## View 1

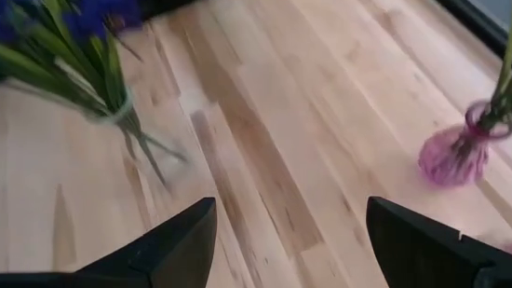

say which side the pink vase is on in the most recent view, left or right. Right.
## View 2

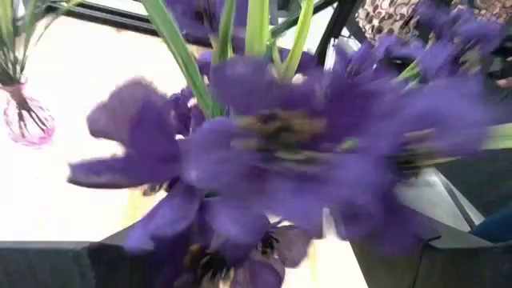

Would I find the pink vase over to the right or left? Left.
